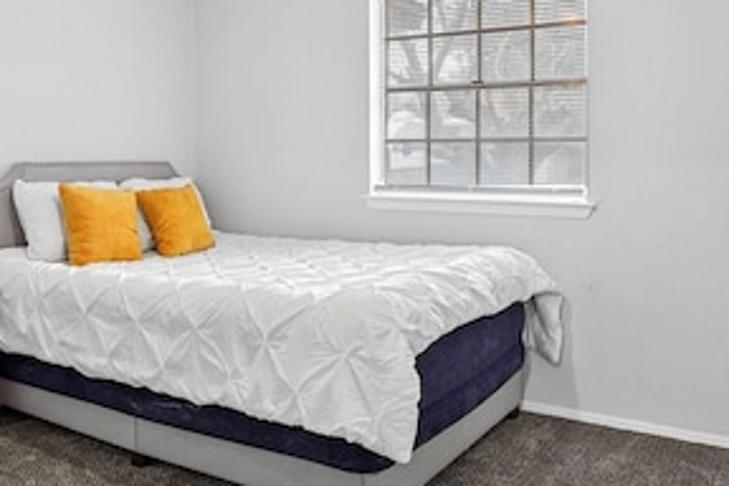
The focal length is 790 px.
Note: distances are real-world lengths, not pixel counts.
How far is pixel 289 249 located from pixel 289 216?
0.68 meters

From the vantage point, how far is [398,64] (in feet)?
14.2

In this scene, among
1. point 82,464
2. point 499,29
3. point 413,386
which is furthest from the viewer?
point 499,29

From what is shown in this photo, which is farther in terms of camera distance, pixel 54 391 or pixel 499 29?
pixel 499 29

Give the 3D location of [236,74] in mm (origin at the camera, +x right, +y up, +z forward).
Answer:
(-793, 1038, 4712)

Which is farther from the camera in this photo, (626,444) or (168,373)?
(626,444)

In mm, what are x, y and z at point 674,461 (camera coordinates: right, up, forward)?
(1217, -859, 3441)

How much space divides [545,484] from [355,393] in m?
1.04

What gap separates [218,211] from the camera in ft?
16.0

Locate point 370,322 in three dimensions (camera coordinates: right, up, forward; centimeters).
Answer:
(1, -24, 249)

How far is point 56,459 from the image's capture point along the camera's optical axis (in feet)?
10.4

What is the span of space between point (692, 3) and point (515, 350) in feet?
5.54

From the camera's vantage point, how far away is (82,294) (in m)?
3.09

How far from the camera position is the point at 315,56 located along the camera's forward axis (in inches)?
174

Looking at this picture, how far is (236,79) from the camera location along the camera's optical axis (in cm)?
471

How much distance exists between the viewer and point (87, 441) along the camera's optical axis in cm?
337

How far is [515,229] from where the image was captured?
3968 millimetres

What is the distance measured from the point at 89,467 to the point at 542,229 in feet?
7.54

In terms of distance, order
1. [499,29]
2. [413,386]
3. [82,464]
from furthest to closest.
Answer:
[499,29]
[82,464]
[413,386]

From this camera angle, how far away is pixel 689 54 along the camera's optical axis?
3545mm

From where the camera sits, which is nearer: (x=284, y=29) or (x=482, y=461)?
(x=482, y=461)

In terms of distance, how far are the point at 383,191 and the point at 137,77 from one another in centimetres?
159

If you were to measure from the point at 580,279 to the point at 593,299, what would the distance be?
105 mm
